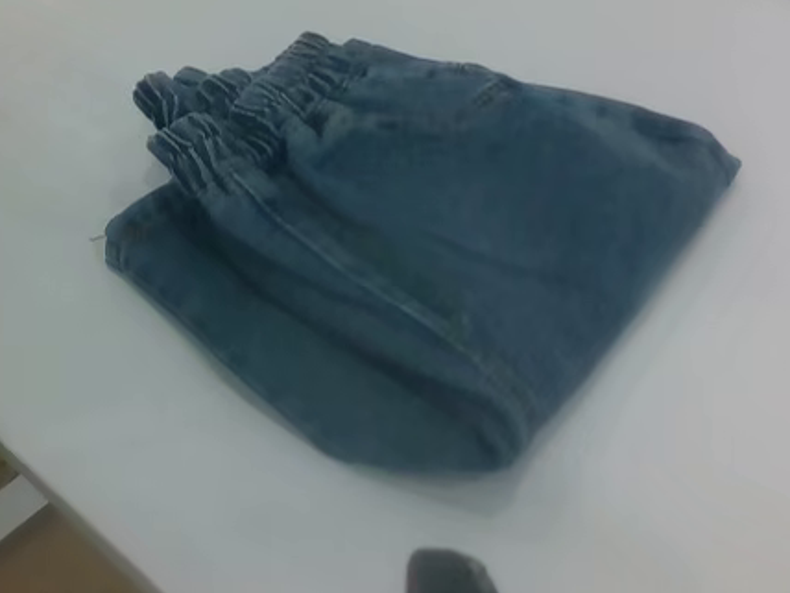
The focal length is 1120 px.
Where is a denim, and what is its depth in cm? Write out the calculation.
Position in the image: (406, 242)
Endpoints: (147, 196), (628, 318)
Span in the image = √((628 − 147)² + (318 − 196)²) = 496 px
True span ≈ 25.3 cm
Distance from the camera = focal length × true span ÷ span in the image = 1120 × 25.3 ÷ 496 = 57.1 cm
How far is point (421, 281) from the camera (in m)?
0.56
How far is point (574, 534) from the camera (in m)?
0.48
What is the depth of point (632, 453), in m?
0.50
